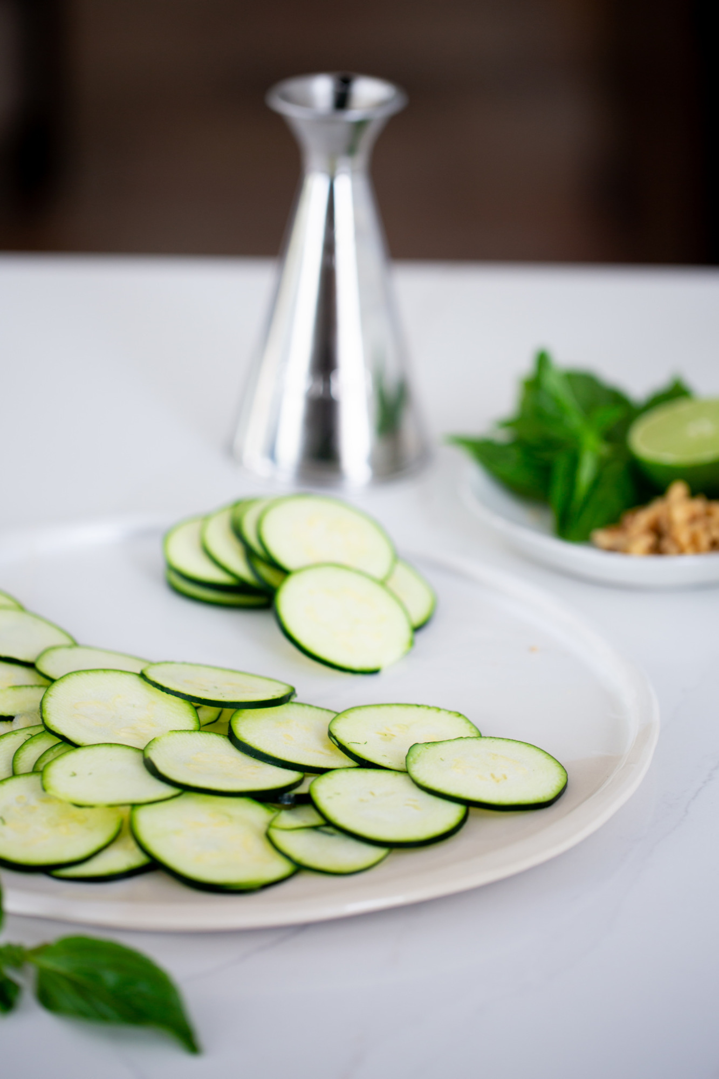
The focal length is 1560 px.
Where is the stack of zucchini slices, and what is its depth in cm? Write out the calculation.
Position in the image: (307, 576)
Edges: (171, 528), (428, 619)
Apparent size = √((428 − 171)² + (619 − 528)²) = 273 px
Physical size ≈ 9.5 cm
Depth = focal length × physical size / apparent size = 1560 × 9.5 / 273 = 54.3 cm
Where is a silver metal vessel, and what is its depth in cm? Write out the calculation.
Position in the image: (334, 307)
Edges: (327, 482), (337, 74)
Apparent size = √((337 − 327)² + (482 − 74)²) = 408 px
Physical size ≈ 16.2 cm
Depth = focal length × physical size / apparent size = 1560 × 16.2 / 408 = 61.9 cm
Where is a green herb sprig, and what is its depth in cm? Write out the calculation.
Position in the image: (569, 446)
Edges: (450, 436), (629, 455)
Apparent size = √((629 − 450)² + (455 − 436)²) = 180 px
Physical size ≈ 7.1 cm
Depth = focal length × physical size / apparent size = 1560 × 7.1 / 180 = 61.5 cm
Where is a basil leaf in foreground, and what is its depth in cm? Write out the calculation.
Position in the image: (109, 986)
Edges: (27, 954), (193, 1033)
Apparent size = √((193 − 27)² + (1033 − 954)²) = 184 px
Physical size ≈ 4.7 cm
Depth = focal length × physical size / apparent size = 1560 × 4.7 / 184 = 39.8 cm
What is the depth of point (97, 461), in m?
0.67
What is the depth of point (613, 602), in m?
0.57
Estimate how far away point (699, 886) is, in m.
0.45
